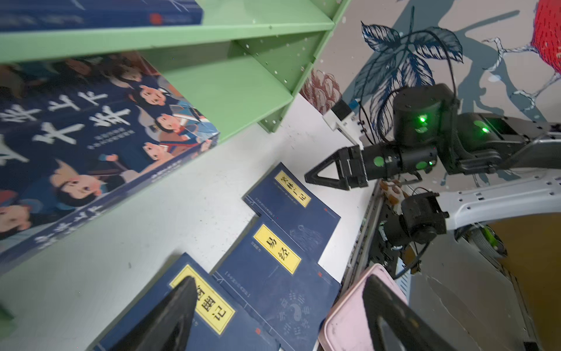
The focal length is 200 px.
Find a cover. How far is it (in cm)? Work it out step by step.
Pixel: (273, 279)
Opposite edges: (237, 246), (320, 325)
Size in pixels = sqrt((320 - 237)**2 + (325 - 246)**2) = 115 px
Physical size ~ 18.1 cm
Distance = focal length * physical size / size in pixels = 200 * 18.1 / 115 = 31.5 cm
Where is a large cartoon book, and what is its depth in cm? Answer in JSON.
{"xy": [100, 127], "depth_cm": 19.4}
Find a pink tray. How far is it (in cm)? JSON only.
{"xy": [345, 333], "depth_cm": 31.5}
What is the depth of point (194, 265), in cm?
28.1
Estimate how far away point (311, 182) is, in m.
0.357
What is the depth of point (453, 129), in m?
0.265
